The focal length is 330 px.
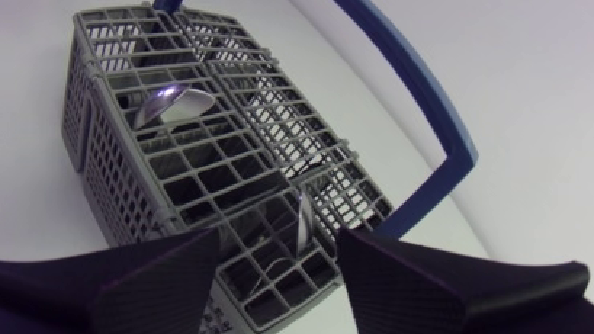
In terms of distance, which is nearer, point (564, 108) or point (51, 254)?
point (51, 254)

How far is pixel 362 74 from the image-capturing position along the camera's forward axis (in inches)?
27.62

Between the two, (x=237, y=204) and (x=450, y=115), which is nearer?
(x=450, y=115)

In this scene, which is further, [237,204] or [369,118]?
[369,118]

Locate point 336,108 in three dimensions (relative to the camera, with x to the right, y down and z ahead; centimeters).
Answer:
(6.6, -9.8, 54.5)

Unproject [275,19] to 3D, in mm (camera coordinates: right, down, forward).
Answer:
(-44, -311, 648)

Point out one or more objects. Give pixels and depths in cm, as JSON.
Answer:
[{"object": "thin metal stem", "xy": [305, 212], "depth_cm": 16.8}]

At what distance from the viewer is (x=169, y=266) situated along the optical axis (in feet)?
0.255

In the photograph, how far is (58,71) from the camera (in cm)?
26.5

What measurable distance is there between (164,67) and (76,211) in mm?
133

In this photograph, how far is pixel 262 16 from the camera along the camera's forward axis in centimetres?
61.7

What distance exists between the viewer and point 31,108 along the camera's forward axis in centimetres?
22.6

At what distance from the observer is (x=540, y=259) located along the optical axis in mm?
504

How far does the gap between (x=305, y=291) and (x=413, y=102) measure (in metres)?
0.576

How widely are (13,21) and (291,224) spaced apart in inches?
15.59

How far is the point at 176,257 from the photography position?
0.083 meters

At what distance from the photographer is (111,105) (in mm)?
158

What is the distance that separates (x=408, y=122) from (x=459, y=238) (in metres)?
0.259
